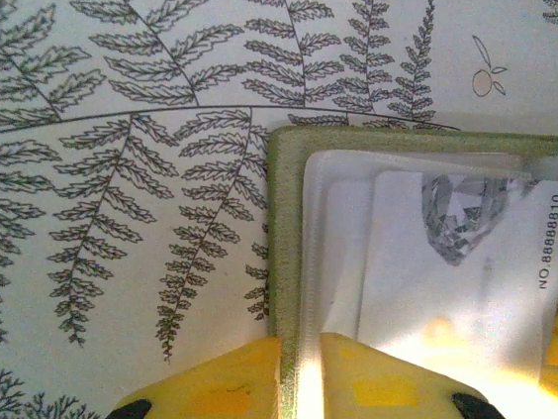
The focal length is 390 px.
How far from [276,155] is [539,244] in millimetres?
79

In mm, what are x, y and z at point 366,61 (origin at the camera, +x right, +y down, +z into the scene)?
(22, -36, 95)

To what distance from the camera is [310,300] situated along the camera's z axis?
92 millimetres

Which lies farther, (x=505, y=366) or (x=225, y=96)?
(x=505, y=366)

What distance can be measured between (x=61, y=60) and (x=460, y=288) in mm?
105

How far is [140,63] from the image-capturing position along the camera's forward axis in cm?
7.3

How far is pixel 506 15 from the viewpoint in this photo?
11.3 cm

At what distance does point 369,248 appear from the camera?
9.2cm

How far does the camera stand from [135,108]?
7.4 centimetres

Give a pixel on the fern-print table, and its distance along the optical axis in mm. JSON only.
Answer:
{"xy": [122, 173], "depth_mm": 75}

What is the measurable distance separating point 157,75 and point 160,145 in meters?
0.013

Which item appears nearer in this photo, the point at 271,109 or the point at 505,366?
the point at 271,109

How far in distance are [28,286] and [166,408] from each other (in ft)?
0.111

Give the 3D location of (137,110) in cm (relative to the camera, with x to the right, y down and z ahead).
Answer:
(-2.7, -1.9, 7.4)

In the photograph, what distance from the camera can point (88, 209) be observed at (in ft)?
0.240

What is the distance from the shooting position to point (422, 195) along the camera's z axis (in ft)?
0.312

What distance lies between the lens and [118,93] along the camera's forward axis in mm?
73

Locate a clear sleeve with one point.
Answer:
(317, 233)
